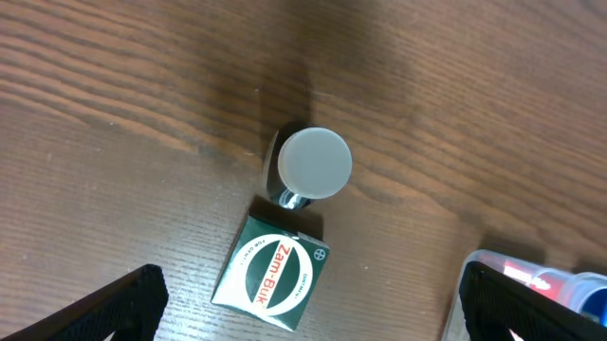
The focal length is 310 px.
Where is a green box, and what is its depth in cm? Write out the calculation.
Location: (270, 274)
Opposite edges: (252, 316), (288, 232)
Size in the image = √((288 - 252)² + (316 - 232)²) = 91 px
True size ≈ 6.1 cm
Distance from the camera = focal length · true size / size in the image = 310 · 6.1 / 91 = 20.8 cm
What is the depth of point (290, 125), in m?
0.234
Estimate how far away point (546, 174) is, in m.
0.278
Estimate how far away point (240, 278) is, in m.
0.205
